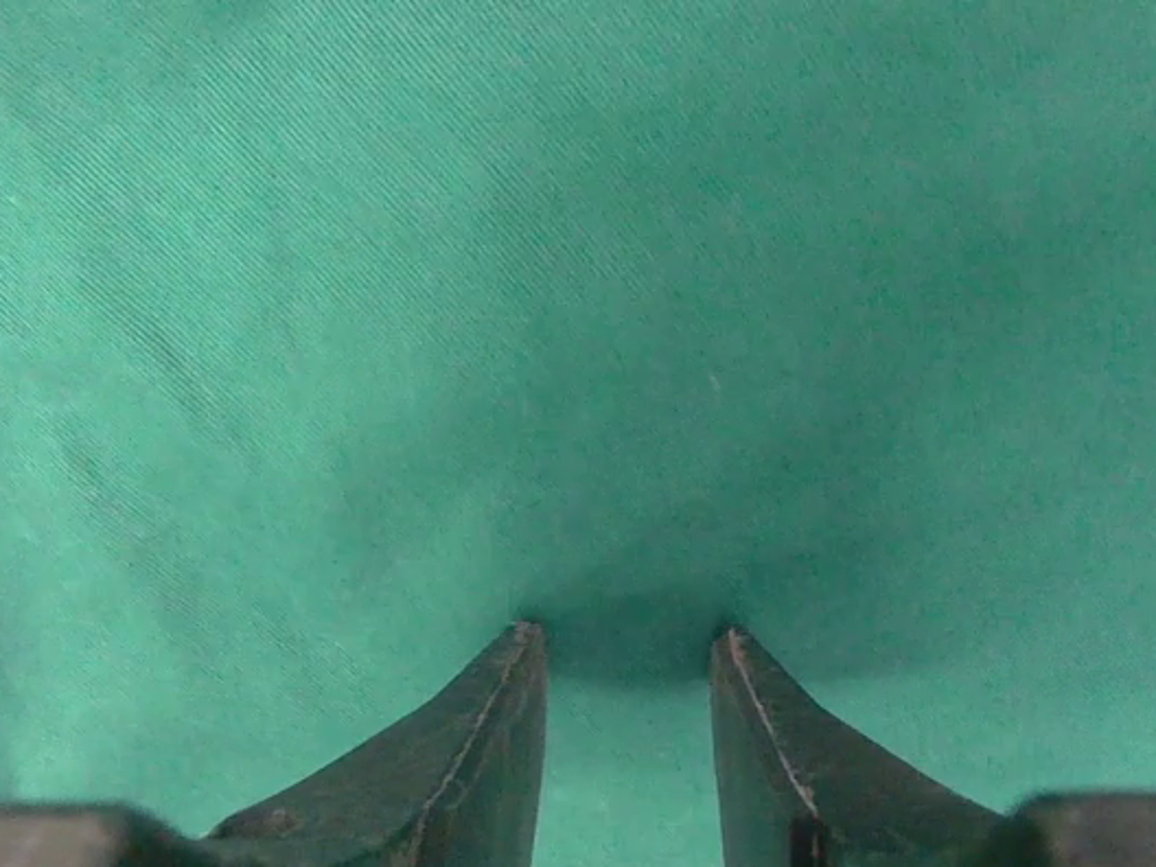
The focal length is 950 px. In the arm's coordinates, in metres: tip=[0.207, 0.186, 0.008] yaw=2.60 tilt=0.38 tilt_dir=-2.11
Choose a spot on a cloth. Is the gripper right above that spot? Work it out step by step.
Cloth: pixel (979, 340)
Where the gripper would land: (624, 652)
Error right in the image ≈ 0.046 m
Error up in the image ≈ 0.052 m
Image right, in the arm's axes = (cos(yaw), sin(yaw)) = (cos(2.60), sin(2.60)) = (-0.857, 0.516)
Image up, in the arm's axes = (-sin(yaw), cos(yaw)) = (-0.516, -0.857)
Move = error right · image right + error up · image up = 0.046 · (-0.857, 0.516) + 0.052 · (-0.516, -0.857) = (-0.066, -0.021) m
New position = tip + move = (0.207, 0.186) + (-0.066, -0.021) = (0.141, 0.165) m
Distance to move = √((-0.066)² + (-0.021)²) = 0.069 m
Lined up (within 0.02 m)? 0.069 ≥ 0.02, so no
